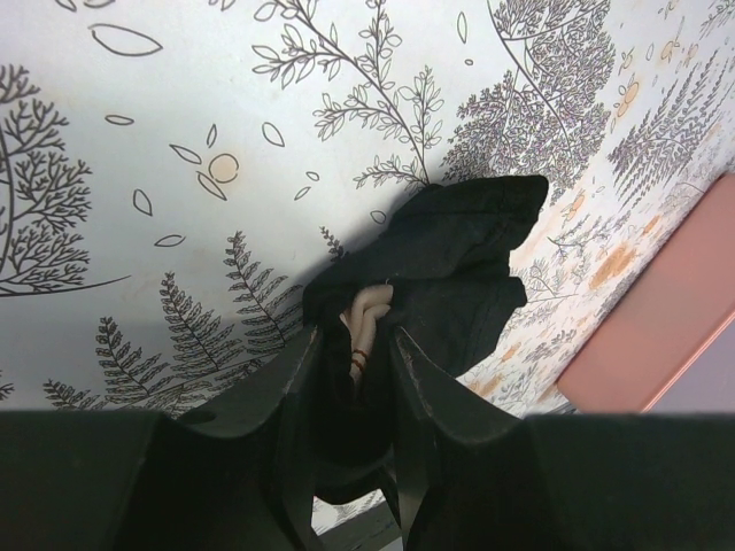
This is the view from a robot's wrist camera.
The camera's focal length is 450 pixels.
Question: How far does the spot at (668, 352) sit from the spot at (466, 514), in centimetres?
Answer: Close to 49.3 centimetres.

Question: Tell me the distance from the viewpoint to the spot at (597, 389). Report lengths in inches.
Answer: The camera is 19.3 inches from the spot at (597, 389).

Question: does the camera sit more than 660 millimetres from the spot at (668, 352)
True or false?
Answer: False.

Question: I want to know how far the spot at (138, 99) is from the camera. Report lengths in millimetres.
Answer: 84 millimetres from the camera.

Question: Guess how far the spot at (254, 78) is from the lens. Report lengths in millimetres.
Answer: It's 96 millimetres away.

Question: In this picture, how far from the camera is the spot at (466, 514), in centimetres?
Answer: Somewhere near 5.4 centimetres.

